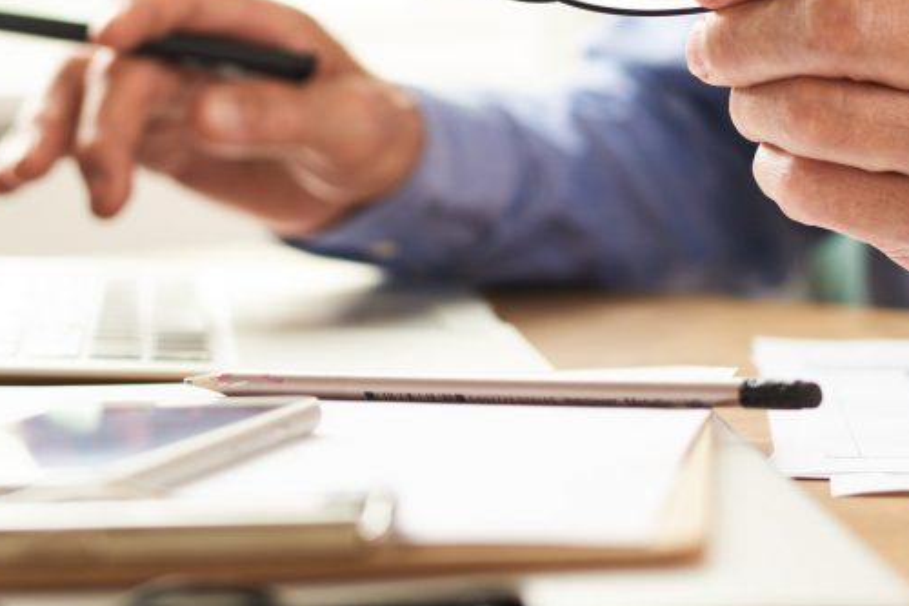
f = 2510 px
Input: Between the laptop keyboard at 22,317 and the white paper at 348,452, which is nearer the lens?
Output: the white paper
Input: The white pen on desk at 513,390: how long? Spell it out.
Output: fifteen centimetres
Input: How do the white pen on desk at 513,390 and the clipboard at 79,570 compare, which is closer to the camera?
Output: the clipboard
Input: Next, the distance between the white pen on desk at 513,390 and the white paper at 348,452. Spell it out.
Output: six centimetres
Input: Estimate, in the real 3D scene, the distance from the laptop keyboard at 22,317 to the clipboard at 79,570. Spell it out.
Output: twenty-nine centimetres
